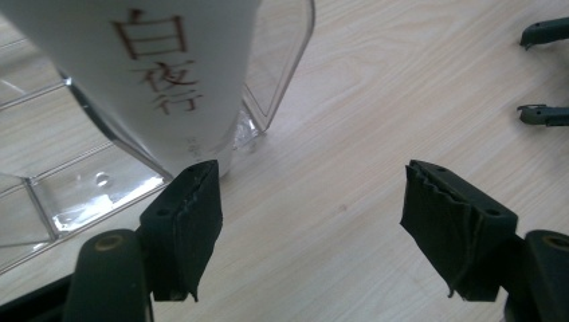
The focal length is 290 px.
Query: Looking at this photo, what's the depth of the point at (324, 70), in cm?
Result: 25.0 cm
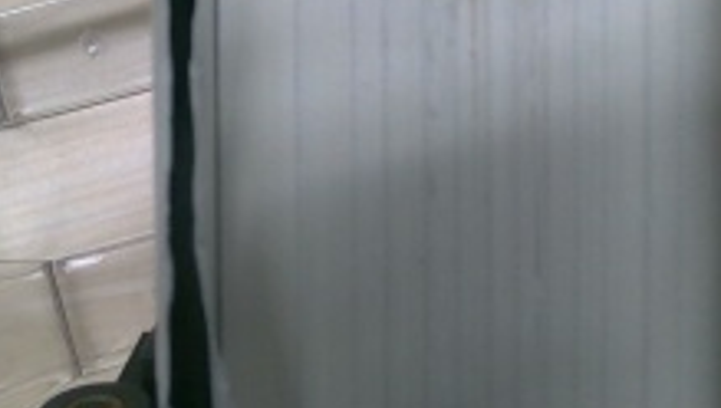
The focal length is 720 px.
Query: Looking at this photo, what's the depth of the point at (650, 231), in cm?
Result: 6.7 cm
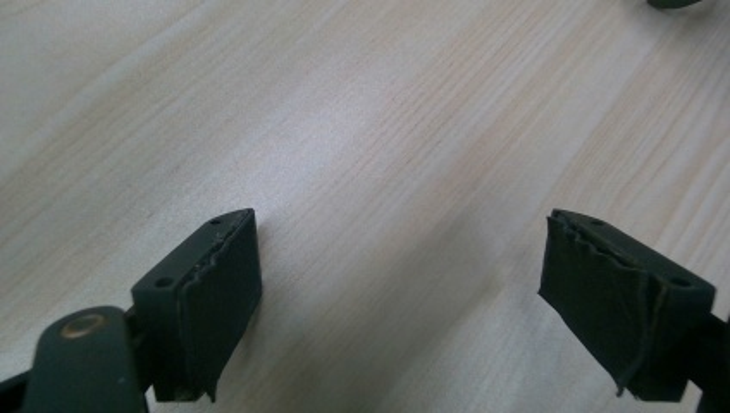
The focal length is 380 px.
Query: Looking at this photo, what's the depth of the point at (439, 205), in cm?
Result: 11.6 cm
